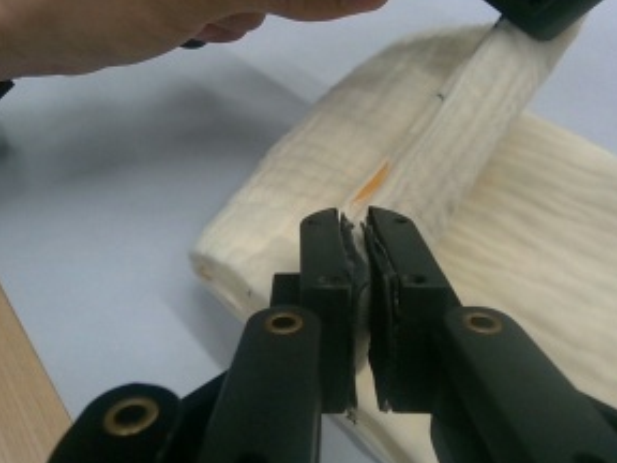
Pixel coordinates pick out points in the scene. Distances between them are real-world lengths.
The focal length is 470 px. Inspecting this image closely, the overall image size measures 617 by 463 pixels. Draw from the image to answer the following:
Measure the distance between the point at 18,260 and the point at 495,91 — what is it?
0.632 feet

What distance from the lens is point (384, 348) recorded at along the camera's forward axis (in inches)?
3.14

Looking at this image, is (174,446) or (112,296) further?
(112,296)

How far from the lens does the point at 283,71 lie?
0.244 meters

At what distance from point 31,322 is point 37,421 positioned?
3.6 cm

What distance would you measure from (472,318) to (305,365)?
0.027m

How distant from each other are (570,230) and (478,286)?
43 mm

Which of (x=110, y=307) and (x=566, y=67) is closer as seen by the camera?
(x=110, y=307)

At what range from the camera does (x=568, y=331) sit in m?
0.149

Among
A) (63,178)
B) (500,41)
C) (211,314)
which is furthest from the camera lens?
(63,178)

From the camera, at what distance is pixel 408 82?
0.527 feet

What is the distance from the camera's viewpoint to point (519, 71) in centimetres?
13.7

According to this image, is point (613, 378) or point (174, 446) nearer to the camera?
point (174, 446)

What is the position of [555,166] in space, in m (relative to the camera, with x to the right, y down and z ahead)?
(0.100, -0.027, 0.187)

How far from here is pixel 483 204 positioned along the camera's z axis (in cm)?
18.1

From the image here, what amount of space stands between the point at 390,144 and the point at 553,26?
62 mm

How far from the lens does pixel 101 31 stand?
15.3cm

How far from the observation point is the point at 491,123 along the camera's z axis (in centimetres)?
13.4

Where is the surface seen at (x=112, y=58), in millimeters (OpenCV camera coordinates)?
(-70, -62, 164)

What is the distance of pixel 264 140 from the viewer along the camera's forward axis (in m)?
0.218

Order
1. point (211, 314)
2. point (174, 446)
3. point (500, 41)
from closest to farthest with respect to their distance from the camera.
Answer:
1. point (174, 446)
2. point (500, 41)
3. point (211, 314)

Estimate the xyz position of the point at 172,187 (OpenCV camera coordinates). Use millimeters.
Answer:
(-61, -20, 208)

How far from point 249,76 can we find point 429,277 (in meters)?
0.197
